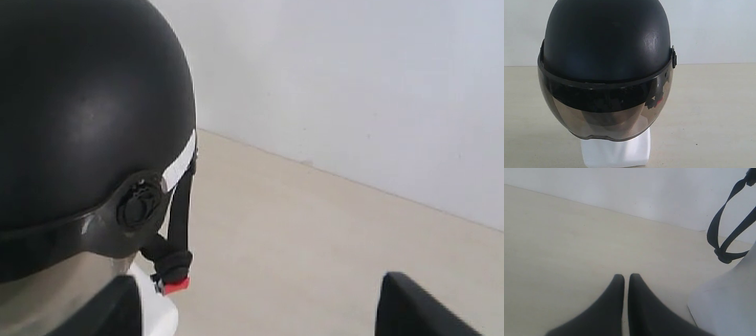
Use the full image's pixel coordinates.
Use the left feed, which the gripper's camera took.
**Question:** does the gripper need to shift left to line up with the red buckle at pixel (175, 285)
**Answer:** Yes.

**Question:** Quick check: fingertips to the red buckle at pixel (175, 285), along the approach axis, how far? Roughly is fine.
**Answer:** 11 inches.

